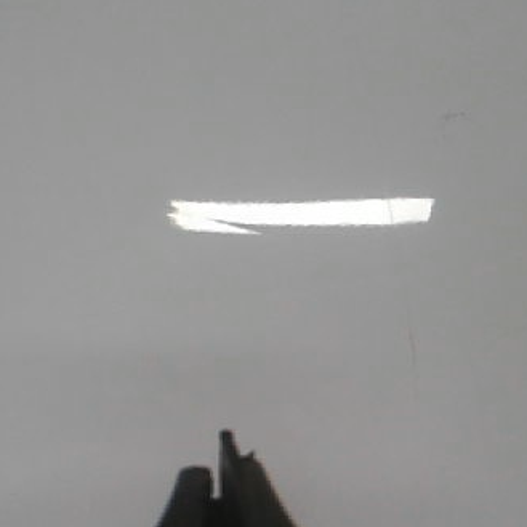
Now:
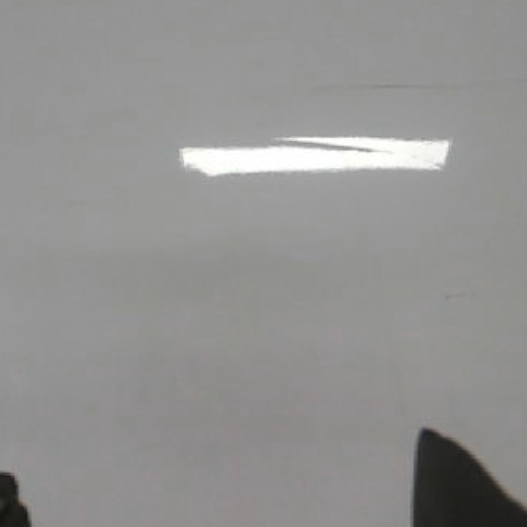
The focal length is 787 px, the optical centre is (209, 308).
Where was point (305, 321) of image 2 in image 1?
[286, 145]
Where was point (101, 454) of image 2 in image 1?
[50, 300]
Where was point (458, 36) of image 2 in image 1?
out of view
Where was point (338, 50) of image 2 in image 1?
out of view
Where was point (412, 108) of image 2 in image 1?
out of view
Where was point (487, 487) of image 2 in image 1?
on the gripper
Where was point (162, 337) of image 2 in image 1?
[123, 163]
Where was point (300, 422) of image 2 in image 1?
[279, 263]
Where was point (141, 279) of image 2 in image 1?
[101, 95]
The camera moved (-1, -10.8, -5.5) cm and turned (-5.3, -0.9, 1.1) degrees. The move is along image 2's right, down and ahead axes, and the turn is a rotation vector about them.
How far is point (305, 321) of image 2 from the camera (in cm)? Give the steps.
Same point in image 1: (286, 145)
Lens distortion: small
Corrected for the turn = (286, 145) rotated by (5.3, 0.9, -1.1) degrees = (297, 65)
Disparity in y = 65 - 321 = -256 px
Pixels from centre = 65 - 308 = -243 px
Depth = (focal length * move down - pixels from centre * move ahead) / disparity = (787 * (-10.8) - (-243) * (-5.5)) / (-256) = (-8499.6 - 1336.5) / (-256) = -9836.1 / (-256) = 38.4 cm
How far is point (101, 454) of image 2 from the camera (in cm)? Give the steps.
Same point in image 1: (50, 300)
Lens distortion: small
Corrected for the turn = (50, 300) rotated by (5.3, 0.9, -1.1) degrees = (61, 230)
Disparity in y = 230 - 454 = -224 px
Pixels from centre = 230 - 308 = -78 px
Depth = (focal length * move down - pixels from centre * move ahead) / disparity = (787 * (-10.8) - (-78) * (-5.5)) / (-224) = (-8499.6 - 429) / (-224) = -8928.6 / (-224) = 39.9 cm
